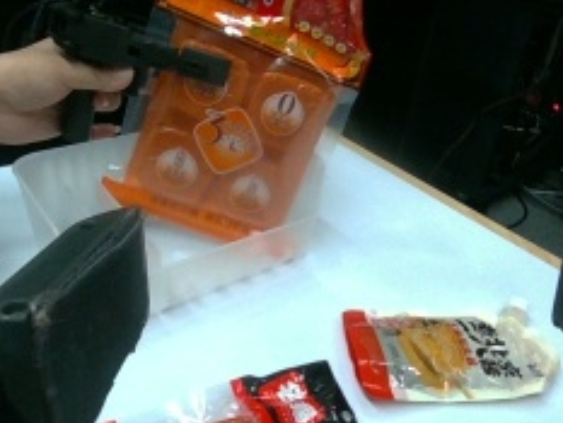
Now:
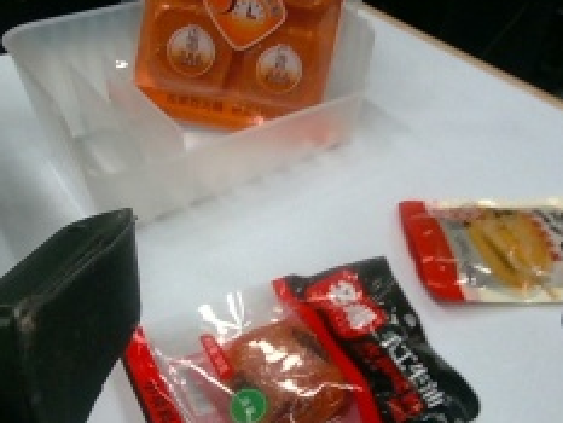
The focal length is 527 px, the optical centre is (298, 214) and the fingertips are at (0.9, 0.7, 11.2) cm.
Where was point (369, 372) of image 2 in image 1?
out of view
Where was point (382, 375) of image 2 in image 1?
out of view
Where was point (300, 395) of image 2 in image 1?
out of view
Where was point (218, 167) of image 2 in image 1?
[189, 277]
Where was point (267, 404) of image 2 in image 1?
out of view
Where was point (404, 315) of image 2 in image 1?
[342, 412]
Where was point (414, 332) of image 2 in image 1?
out of view
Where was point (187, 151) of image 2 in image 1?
[163, 267]
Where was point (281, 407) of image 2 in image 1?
out of view
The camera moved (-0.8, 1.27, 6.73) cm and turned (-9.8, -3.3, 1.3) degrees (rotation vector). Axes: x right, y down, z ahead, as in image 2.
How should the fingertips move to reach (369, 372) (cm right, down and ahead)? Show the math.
In image 1: out of view, so can't triangulate
Depth by eye: about 25.7 cm
Right of the camera = (x - centre x) * depth / focal length = (369 - 298) * 25.7 / 527 = 3.5 cm
Down from the camera = (y - centre y) * depth / focal length = (372 - 214) * 25.7 / 527 = 7.7 cm
From the fingertips = (right, down, depth) - fingertips = (3.5, 7.7, 25.7) - (0.9, 0.7, 11.2) = (2.6, 7.0, 14.5) cm
Would the fingertips close on that exact spot? no
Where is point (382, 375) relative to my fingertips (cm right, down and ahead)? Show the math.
In image 1: out of view, so can't triangulate
Depth by eye: about 25.9 cm
Right of the camera = (x - centre x) * depth / focal length = (382 - 298) * 25.9 / 527 = 4.1 cm
Down from the camera = (y - centre y) * depth / focal length = (375 - 214) * 25.9 / 527 = 7.9 cm
From the fingertips = (right, down, depth) - fingertips = (4.1, 7.9, 25.9) - (0.9, 0.7, 11.2) = (3.2, 7.2, 14.7) cm
Would the fingertips close on that exact spot? no
